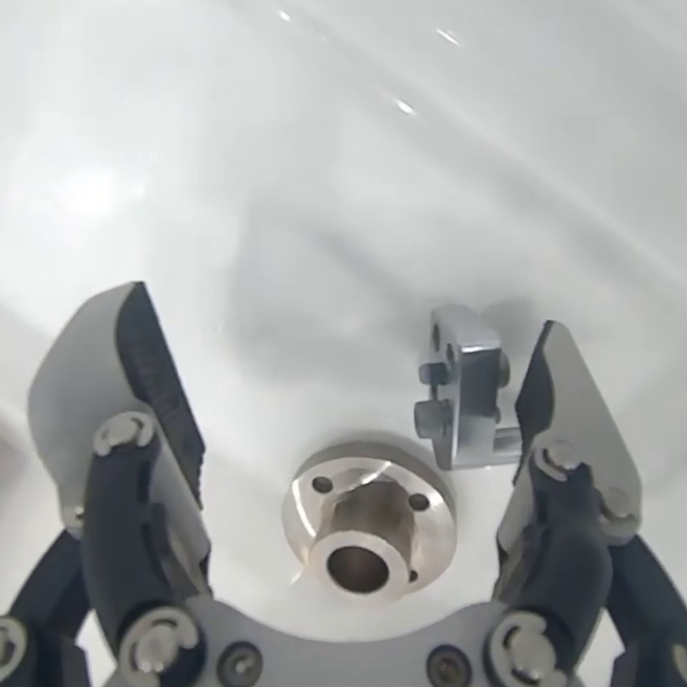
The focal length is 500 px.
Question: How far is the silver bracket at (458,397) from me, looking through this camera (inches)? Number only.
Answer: 4.6

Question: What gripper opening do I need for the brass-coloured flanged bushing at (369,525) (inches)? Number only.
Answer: 2.2

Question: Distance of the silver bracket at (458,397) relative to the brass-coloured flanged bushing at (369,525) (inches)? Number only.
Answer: 2.1

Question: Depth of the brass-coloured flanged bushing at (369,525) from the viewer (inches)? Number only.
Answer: 5.7

